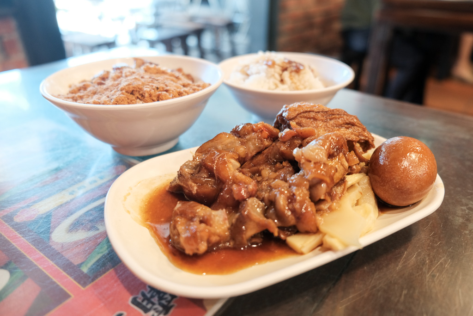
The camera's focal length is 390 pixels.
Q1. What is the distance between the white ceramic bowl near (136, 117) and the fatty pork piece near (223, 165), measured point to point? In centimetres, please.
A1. 8.0 centimeters

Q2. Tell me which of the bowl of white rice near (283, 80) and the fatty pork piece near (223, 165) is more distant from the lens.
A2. the bowl of white rice

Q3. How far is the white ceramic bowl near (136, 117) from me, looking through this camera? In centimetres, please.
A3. 26.8 centimeters

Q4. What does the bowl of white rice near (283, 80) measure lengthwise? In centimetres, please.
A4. 12.0 centimeters

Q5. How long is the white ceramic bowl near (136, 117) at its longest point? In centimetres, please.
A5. 12.0 centimeters

